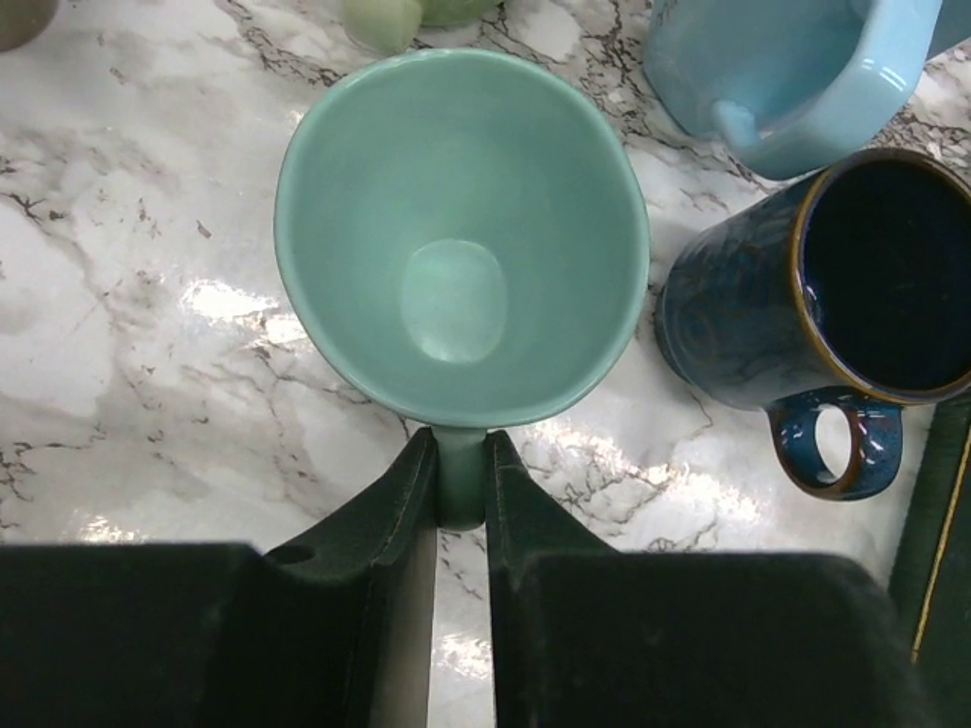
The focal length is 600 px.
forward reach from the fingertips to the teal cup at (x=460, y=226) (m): 0.073
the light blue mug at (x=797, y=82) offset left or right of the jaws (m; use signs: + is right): +0.090
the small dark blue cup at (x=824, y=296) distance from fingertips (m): 0.134
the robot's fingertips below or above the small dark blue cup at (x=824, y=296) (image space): below
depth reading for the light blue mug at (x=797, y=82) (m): 0.160
